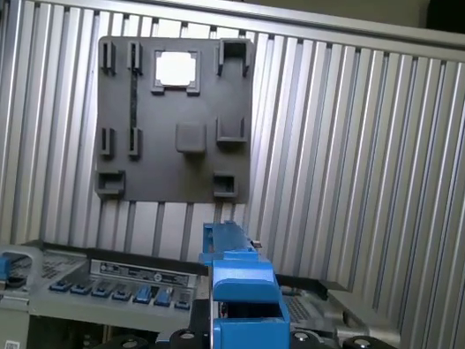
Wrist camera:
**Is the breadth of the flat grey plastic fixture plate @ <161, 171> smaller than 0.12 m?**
Nope

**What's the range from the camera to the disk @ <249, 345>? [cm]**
10.3 cm

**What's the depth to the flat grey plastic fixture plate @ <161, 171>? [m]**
0.476 m

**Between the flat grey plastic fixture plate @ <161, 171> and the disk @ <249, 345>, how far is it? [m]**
0.390 m

